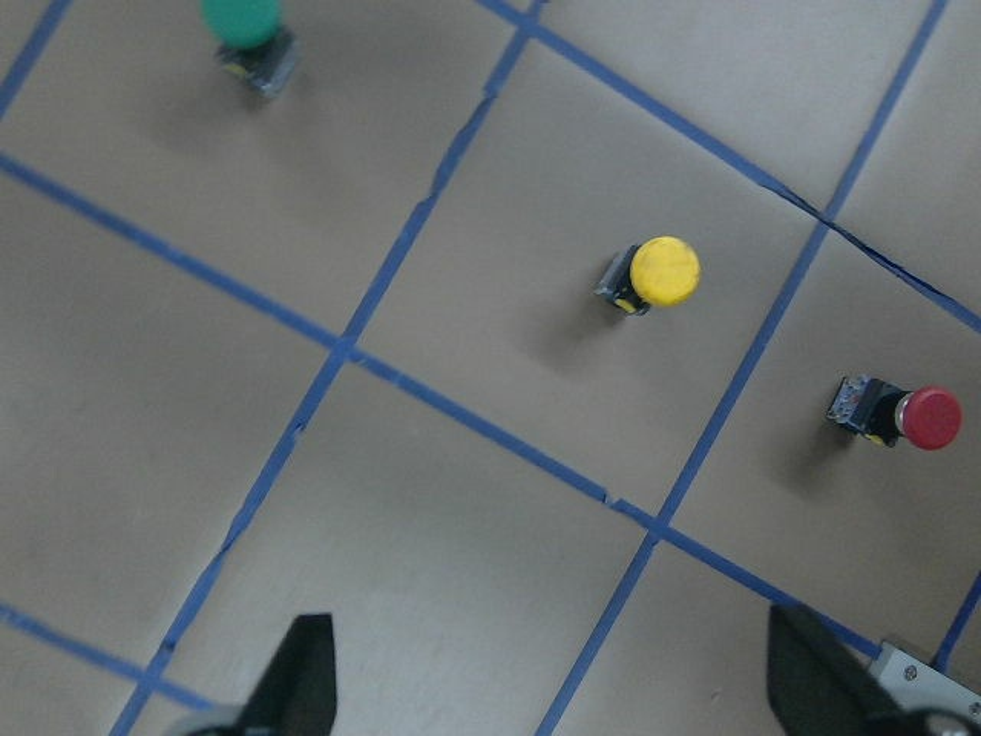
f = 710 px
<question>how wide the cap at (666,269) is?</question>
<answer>Somewhere near 3.8 cm.</answer>
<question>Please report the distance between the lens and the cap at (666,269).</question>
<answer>Maybe 38.9 cm.</answer>
